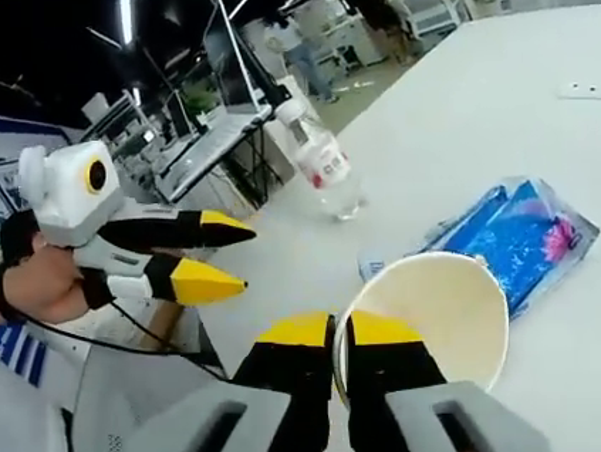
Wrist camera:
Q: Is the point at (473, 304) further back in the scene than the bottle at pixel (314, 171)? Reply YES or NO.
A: NO
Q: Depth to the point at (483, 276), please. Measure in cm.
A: Approximately 10.7 cm.
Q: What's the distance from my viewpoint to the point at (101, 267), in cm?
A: About 17.6 cm.
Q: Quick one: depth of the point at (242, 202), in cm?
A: Estimated at 170.4 cm.
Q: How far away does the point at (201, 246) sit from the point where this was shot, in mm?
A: I'd estimate 250 mm.
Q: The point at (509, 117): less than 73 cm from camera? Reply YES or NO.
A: YES
